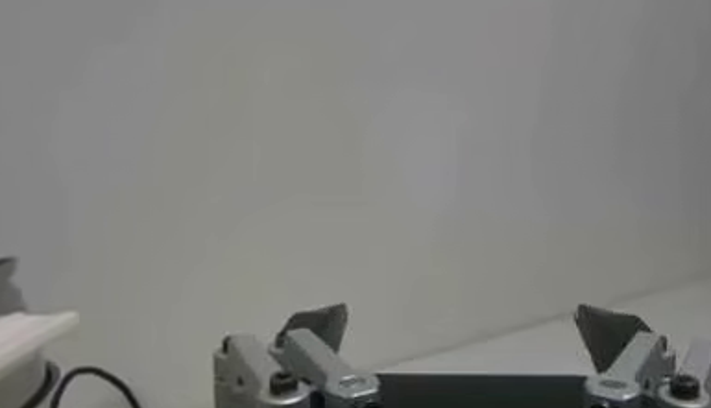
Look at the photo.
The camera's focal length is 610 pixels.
**Question:** Tell me how far into the scene the point at <8, 327> sits, measured from the camera. Report lengths in metres. Use a full sentence.
**Answer:** Seen from the camera, the point at <8, 327> lies at a depth of 0.292 meters.

**Question:** Quick one: depth of the point at <442, 143> (metres)? Use a full sentence.
**Answer:** The distance from the camera to the point at <442, 143> comes out to 0.568 meters.

**Question:** distance camera the point at <154, 207>
Report lengths in metres. Use a full sentence.
**Answer:** The point at <154, 207> sits 0.616 meters from the camera.

**Question:** If I'm looking through this camera, how far away is the point at <676, 109> (metres)? Use a full sentence.
**Answer:** The camera depth at the point at <676, 109> is 0.540 meters.

**Question:** So is the point at <516, 200> further from the camera than 0.97 meters, would you say? Reply YES or NO.
**Answer:** NO

**Question:** Work out how far the point at <229, 111> is from the camera's viewpoint. Report lengths in metres. Use a full sentence.
**Answer:** The distance between the lens and the point at <229, 111> is 0.594 meters.

**Question:** Calculate the distance from the point at <442, 143> to the point at <516, 200>. Report lengths in metres. Use a full sentence.
**Answer:** distance from the point at <442, 143> to the point at <516, 200> is roughly 0.089 meters

